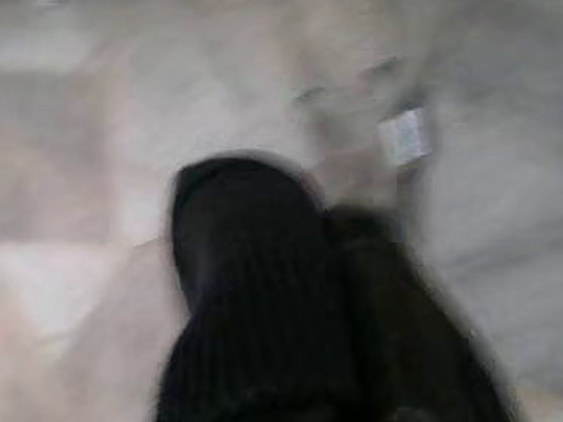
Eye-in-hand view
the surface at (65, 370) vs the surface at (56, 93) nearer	surface at (65, 370)
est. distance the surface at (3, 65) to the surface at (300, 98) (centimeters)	42.9
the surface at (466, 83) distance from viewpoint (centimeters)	84.2
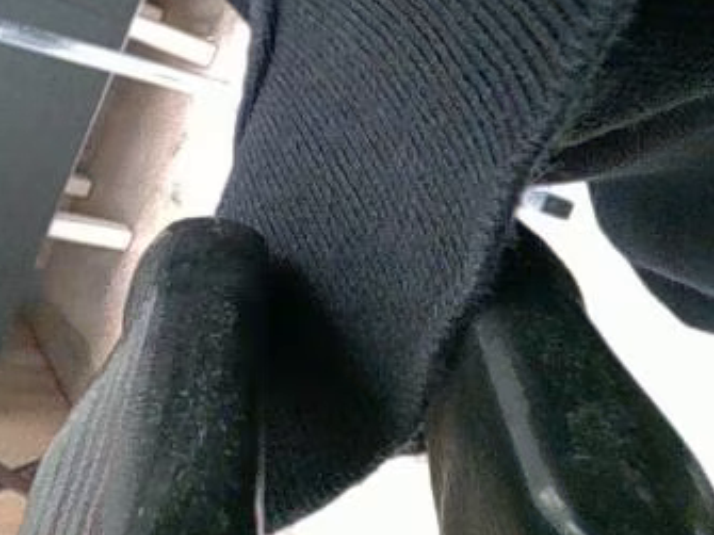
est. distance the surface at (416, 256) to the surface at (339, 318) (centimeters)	1.3
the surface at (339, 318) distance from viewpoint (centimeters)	8.6
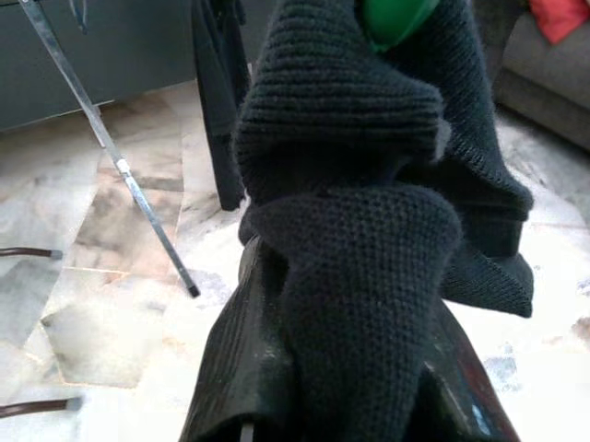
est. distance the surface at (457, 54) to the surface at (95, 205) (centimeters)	132.3
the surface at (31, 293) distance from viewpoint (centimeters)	98.6
